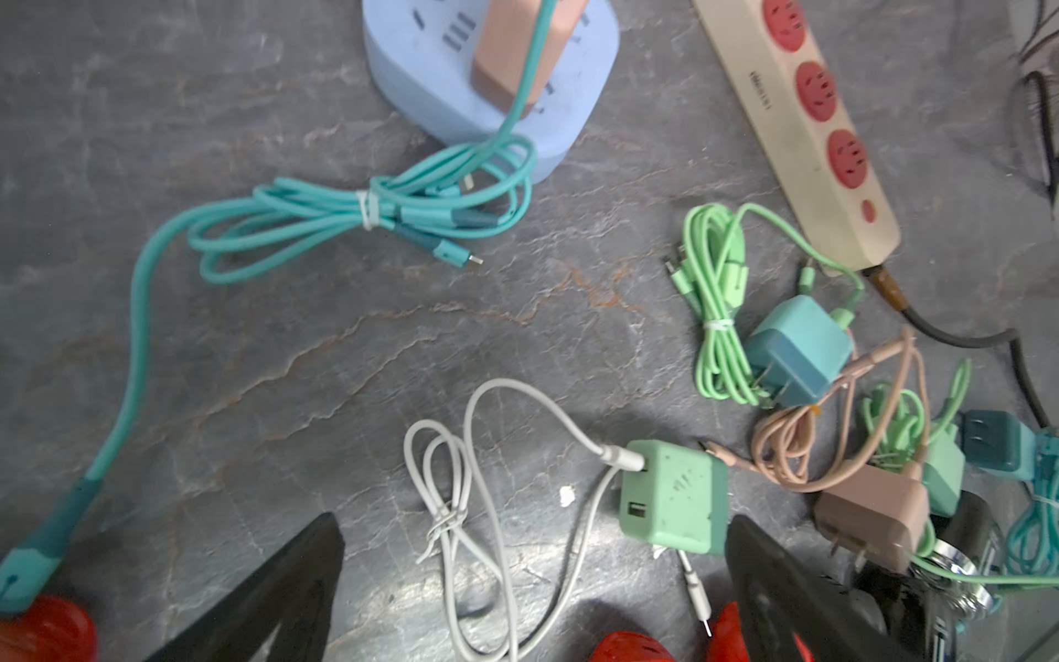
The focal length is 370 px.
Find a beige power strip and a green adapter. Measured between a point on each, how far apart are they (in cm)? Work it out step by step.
Beige power strip: at (781, 79), depth ~ 22.4 cm
Green adapter: at (674, 497), depth ~ 15.7 cm
Difference in the image plane ~ 22.7 cm
Depth difference = 22.4 - 15.7 = 6.7 cm
Distance = sqrt(difference in the image plane**2 + depth difference**2) = sqrt(22.7**2 + 6.7**2) = 23.7 cm
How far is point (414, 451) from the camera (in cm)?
14.9
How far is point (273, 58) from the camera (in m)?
0.146
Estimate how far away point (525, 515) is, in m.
0.163
